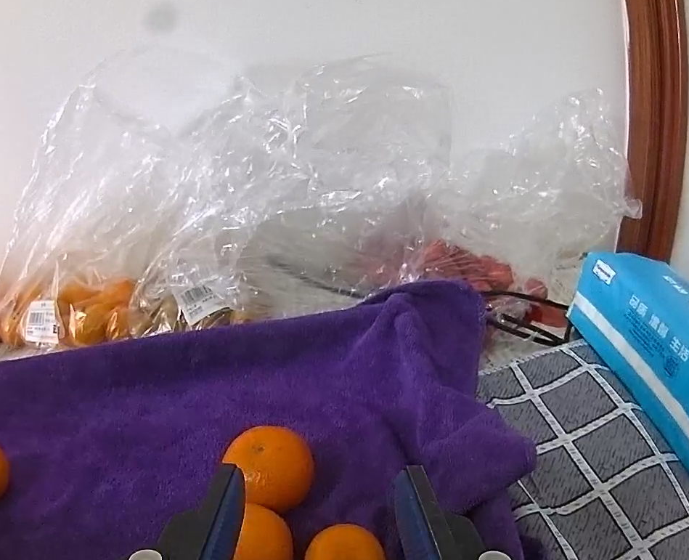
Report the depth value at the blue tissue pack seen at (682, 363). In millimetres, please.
Seen from the camera, the blue tissue pack seen at (682, 363) lies at a depth of 185 millimetres.

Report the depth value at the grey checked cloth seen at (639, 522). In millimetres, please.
Seen from the camera, the grey checked cloth seen at (639, 522) lies at a depth of 148 millimetres.

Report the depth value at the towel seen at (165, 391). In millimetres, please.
Seen from the camera, the towel seen at (165, 391) lies at a depth of 261 millimetres.

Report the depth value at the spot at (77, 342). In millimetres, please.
Seen from the camera, the spot at (77, 342) lies at a depth of 314 millimetres.

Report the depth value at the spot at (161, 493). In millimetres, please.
Seen from the camera, the spot at (161, 493) lies at a depth of 189 millimetres.

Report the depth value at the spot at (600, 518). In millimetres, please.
Seen from the camera, the spot at (600, 518) lies at a depth of 161 millimetres.

